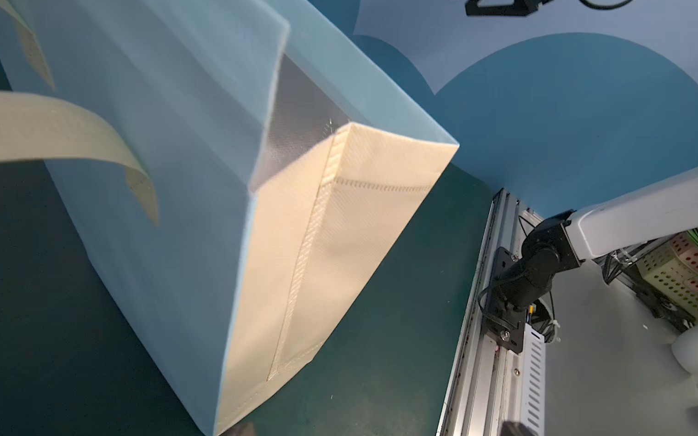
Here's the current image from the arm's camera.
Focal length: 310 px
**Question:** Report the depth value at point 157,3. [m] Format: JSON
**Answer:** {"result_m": 0.099}

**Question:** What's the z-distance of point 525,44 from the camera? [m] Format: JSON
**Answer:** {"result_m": 0.558}

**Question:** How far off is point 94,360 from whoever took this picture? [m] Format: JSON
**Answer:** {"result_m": 0.262}

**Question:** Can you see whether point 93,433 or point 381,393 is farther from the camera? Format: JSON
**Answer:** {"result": "point 381,393"}

